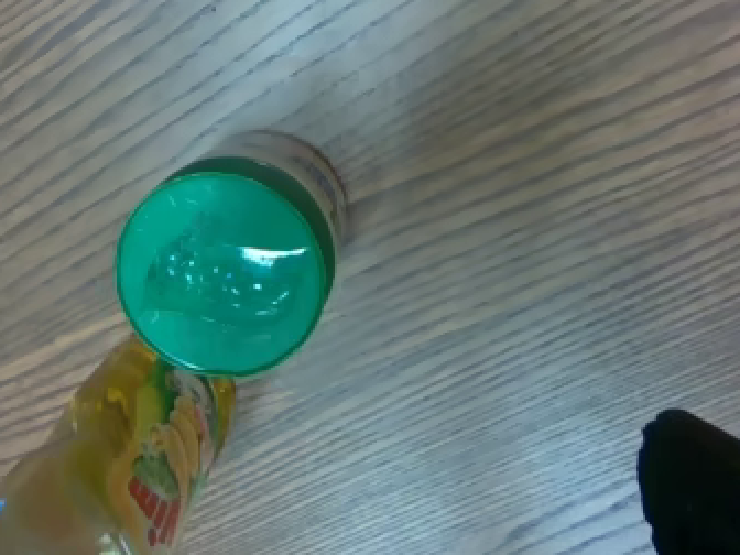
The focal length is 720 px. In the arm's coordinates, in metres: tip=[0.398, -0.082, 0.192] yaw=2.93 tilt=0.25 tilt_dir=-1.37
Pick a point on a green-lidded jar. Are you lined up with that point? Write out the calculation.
Green-lidded jar: pixel (234, 232)
Going straight down, the gripper lands at: (351, 170)
Offset right in the picture ~ -0.032 m
Offset up in the picture ~ -0.004 m
Picture right, in the arm's axes = (cos(yaw), sin(yaw)) = (cos(2.93), sin(2.93)) = (-0.978, 0.210)
Picture up, in the arm's axes = (-sin(yaw), cos(yaw)) = (-0.210, -0.978)
Move = offset right * picture right + offset up * picture up = -0.032 * (-0.978, 0.210) + (-0.004) * (-0.210, -0.978) = (0.032, -0.003) m
Target = tip + move = (0.398, -0.082) + (0.032, -0.003) = (0.430, -0.085) m
Distance to move = sqrt(0.032**2 + (-0.003)**2) = 0.032 m
Lined up (within 0.02 m)? 0.032 >= 0.02, so no
